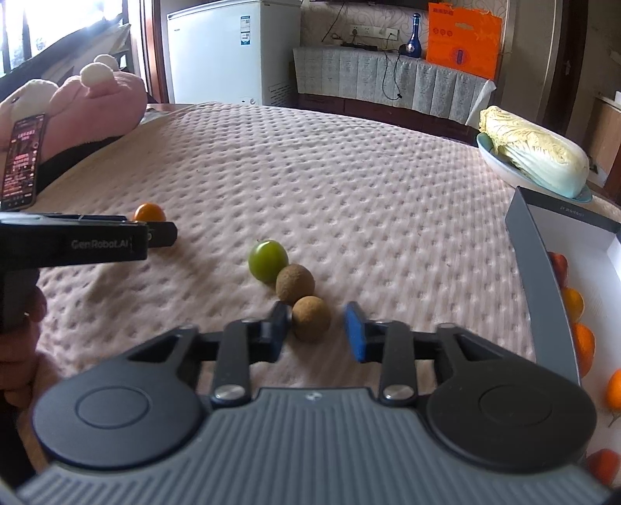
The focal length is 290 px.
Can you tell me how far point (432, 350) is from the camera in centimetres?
8.2

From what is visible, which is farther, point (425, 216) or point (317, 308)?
point (425, 216)

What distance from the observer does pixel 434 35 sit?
3.926 feet

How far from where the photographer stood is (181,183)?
29.8 centimetres

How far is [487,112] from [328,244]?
0.369m

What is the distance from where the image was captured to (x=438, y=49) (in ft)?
4.070

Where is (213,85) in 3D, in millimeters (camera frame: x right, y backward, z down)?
(-694, -1695, -1057)

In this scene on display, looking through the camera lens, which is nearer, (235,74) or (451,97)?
(451,97)

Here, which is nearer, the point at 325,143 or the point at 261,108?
the point at 325,143

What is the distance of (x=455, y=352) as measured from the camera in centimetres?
6.9

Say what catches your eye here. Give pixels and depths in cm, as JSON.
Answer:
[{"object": "open grey box", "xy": [543, 295], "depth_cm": 15.1}, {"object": "green fruit", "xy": [268, 258], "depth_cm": 18.5}, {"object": "cabbage", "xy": [536, 155], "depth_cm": 29.4}, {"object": "orange citrus fruit", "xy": [150, 213], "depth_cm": 21.3}]

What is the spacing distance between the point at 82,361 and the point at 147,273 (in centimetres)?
8.7

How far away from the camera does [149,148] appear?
0.377 m

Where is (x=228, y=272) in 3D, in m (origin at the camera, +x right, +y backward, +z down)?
(-0.063, -0.203, 0.024)

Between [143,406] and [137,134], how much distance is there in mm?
518

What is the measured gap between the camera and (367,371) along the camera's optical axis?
147 mm

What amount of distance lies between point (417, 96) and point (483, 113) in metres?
1.279

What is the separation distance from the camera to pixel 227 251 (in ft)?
0.717
